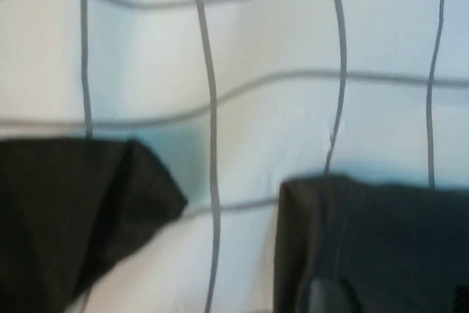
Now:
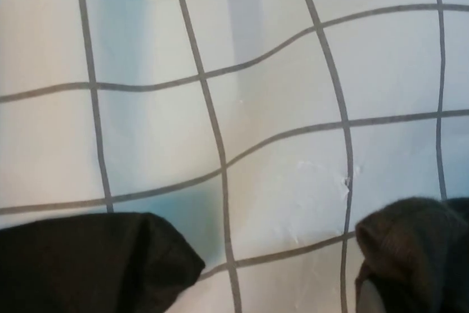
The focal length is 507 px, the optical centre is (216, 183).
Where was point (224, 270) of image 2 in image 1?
[208, 214]
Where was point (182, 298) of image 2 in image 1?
[160, 237]
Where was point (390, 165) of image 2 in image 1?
[382, 126]
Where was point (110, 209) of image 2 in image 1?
[88, 135]
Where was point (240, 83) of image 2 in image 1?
[239, 14]
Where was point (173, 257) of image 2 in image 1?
[155, 191]
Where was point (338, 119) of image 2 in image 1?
[337, 66]
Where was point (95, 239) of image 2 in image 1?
[72, 164]
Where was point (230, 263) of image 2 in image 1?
[215, 206]
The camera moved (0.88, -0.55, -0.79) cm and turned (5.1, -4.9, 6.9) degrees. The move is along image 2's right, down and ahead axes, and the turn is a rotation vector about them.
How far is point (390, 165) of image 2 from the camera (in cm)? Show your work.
Same point in image 1: (382, 126)
Lens distortion: small
Without the rotation = (382, 126) rotated by (-5.1, 4.9, -6.9) degrees = (424, 148)
Disparity in x = 424 - 390 = 34 px
Pixels from centre = 424 - 216 = 208 px
Depth = (focal length × move right - pixels from centre × move ahead) / disparity = (507 × 0.88 - 208 × (-0.79)) / 34 = (446.16 - (-164.32)) / 34 = 610.48 / 34 = 18.0 cm
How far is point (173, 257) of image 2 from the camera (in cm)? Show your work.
Same point in image 1: (155, 191)
Lens distortion: small
Without the rotation = (155, 191) rotated by (-5.1, 4.9, -6.9) degrees = (202, 241)
Disparity in x = 202 - 173 = 29 px
Pixels from centre = 202 - 216 = -14 px
Depth = (focal length × move right - pixels from centre × move ahead) / disparity = (507 × 0.88 - (-14) × (-0.79)) / 29 = (446.16 - 11.06) / 29 = 435.1 / 29 = 15.0 cm
